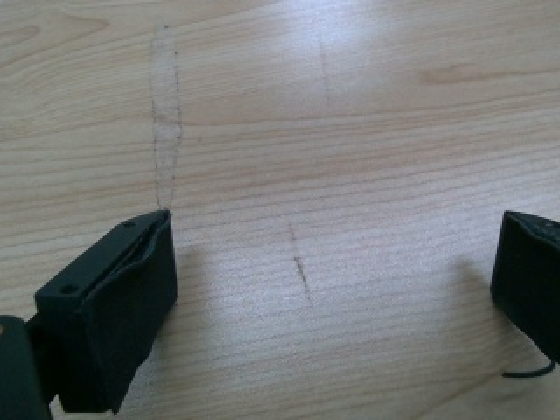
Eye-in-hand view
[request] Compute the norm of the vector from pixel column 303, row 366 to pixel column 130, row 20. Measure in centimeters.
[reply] 14.0 cm
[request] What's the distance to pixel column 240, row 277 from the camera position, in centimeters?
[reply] 10.5 cm
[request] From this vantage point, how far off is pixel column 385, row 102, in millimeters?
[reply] 126 mm
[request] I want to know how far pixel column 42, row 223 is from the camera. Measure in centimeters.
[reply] 11.5 cm
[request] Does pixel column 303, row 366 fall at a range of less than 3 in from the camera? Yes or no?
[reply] No
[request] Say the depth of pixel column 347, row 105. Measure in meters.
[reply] 0.126 m
